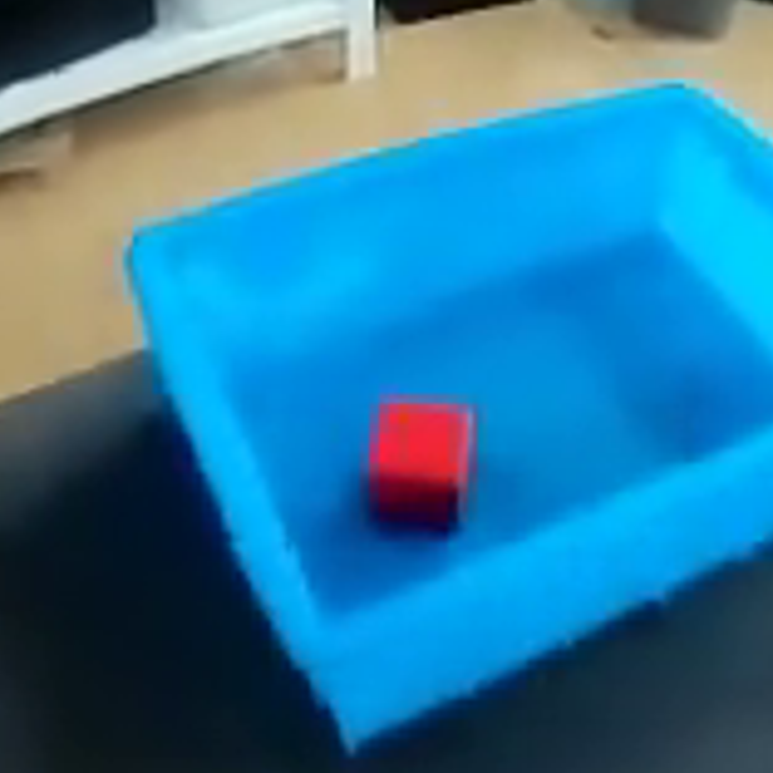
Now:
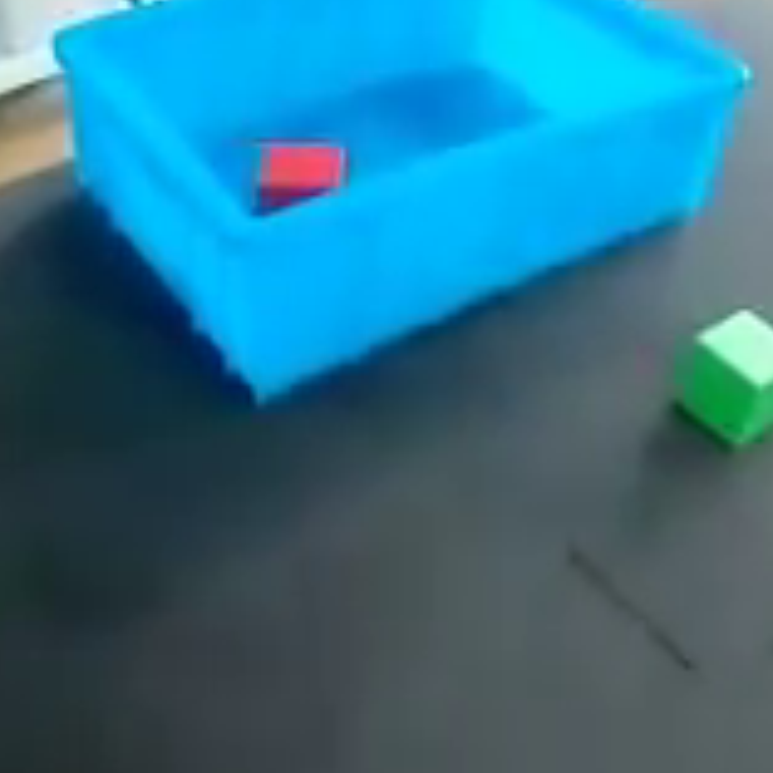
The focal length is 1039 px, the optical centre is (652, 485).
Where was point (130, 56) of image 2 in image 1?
[228, 259]
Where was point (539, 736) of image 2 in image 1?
out of view
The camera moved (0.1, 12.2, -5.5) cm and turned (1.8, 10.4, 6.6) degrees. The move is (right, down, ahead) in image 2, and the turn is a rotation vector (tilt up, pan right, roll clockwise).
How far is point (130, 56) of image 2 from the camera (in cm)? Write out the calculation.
Same point in image 1: (228, 259)
Lens distortion: too large to triangulate
Depth ≈ 34.2 cm
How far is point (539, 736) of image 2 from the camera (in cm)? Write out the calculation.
Same point in image 1: out of view, so can't triangulate
Depth ≈ 26.3 cm
